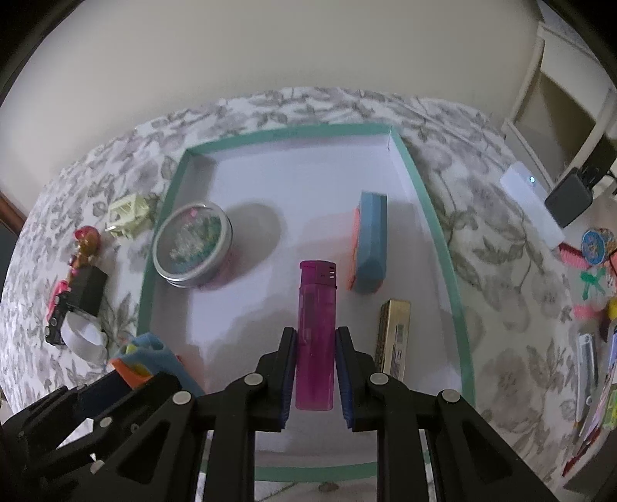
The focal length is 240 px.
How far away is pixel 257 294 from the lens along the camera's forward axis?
175mm

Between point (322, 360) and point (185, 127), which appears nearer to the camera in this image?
point (322, 360)

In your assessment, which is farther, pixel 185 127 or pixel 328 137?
pixel 185 127

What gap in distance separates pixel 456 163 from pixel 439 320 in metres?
0.20

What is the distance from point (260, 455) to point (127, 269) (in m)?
0.21

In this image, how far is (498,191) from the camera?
21.0 cm

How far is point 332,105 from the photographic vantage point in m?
0.28

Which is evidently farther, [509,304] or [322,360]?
[509,304]

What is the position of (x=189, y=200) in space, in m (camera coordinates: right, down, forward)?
(-0.129, -0.075, 0.217)

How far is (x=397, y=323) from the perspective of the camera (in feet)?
0.46

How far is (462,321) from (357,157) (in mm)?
186

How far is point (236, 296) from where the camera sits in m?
0.17

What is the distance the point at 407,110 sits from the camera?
0.27m

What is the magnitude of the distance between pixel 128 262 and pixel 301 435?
233mm

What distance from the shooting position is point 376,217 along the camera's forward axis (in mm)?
146

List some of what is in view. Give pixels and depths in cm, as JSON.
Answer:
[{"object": "purple lighter", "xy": [315, 332], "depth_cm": 11.7}, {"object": "round metal tin", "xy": [193, 245], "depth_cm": 16.3}]

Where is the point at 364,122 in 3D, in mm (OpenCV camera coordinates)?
(67, -194, 259)

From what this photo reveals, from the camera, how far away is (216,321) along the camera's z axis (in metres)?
0.17
